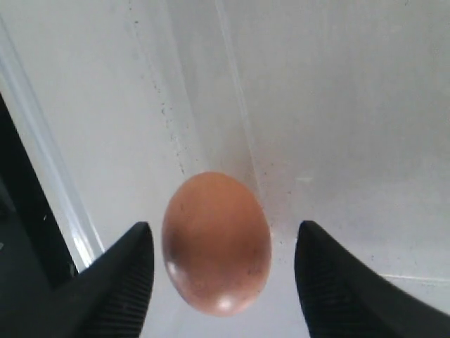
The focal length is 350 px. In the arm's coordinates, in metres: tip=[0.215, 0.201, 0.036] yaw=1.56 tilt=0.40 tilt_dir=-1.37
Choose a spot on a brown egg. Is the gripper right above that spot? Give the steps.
Brown egg: at (218, 251)
Going straight down, the gripper lands at: (222, 247)
Error right in the image ~ 0.000 m
Error up in the image ~ 0.002 m
Image right, in the arm's axes = (cos(yaw), sin(yaw)) = (cos(1.56), sin(1.56)) = (0.011, 1.000)
Image up, in the arm's axes = (-sin(yaw), cos(yaw)) = (-1.000, 0.011)
Move = error right * image right + error up * image up = 0.000 * (0.011, 1.000) + 0.002 * (-1.000, 0.011) = (-0.002, 0.000) m
Goal = tip + move = (0.215, 0.201) + (-0.002, 0.000) = (0.213, 0.201) m
Distance to move = sqrt((-0.002)**2 + 0.000**2) = 0.002 m
Lined up (within 0.02 m)? 0.002 < 0.02, so yes
